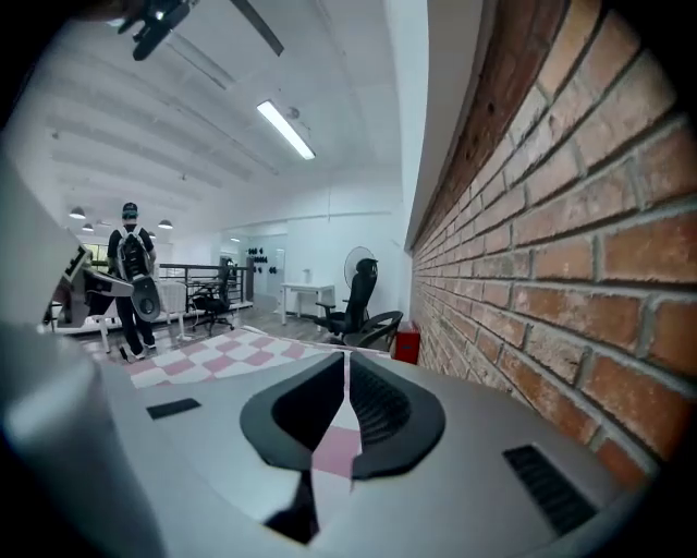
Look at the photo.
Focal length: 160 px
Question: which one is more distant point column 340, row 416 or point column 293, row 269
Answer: point column 293, row 269

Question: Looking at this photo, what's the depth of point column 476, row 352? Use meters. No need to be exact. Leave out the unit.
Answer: 0.3

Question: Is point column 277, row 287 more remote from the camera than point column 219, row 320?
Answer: yes

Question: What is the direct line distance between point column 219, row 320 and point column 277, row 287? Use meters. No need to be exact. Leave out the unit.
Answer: 3.5

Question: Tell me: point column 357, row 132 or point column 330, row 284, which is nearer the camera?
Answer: point column 357, row 132

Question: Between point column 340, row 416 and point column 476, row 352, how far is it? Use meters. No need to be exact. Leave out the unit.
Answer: 0.4

